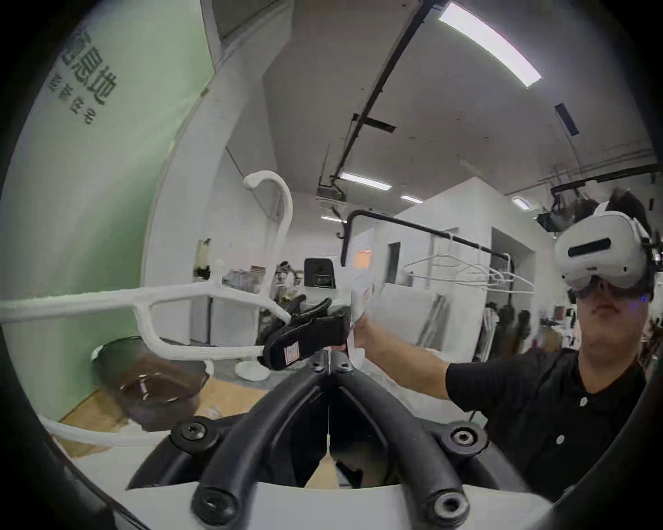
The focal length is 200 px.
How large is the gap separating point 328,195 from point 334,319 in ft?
18.861

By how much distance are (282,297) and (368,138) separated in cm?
495.8

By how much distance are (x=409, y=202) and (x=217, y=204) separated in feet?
23.063

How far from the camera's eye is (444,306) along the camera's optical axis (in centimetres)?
282.9

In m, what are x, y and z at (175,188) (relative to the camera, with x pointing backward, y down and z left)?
(-1.184, -0.629, 1.268)

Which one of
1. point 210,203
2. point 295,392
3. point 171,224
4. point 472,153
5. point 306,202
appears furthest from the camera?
point 306,202

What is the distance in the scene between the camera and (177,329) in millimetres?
1516

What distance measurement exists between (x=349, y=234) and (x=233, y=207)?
4.309m

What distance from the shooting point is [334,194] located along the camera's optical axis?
549.3 cm

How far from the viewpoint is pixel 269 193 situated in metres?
7.134

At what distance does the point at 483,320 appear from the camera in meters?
2.489

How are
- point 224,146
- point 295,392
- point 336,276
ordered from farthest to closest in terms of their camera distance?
1. point 224,146
2. point 336,276
3. point 295,392

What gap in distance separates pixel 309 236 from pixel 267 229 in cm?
192.2

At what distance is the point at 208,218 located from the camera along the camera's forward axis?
9.922 feet

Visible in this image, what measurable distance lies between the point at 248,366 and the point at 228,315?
0.708m

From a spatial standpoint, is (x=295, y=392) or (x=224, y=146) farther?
(x=224, y=146)

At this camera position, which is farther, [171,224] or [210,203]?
[210,203]

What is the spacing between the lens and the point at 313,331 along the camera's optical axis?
0.186 m

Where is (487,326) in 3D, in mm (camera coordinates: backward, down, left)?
(-2449, 980, -2540)

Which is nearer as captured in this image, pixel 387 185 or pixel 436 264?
pixel 436 264

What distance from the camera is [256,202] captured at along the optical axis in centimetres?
580.6

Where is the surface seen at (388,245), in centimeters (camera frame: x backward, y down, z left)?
(-548.2, -58.7, -164.4)

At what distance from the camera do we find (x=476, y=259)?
2.419 meters
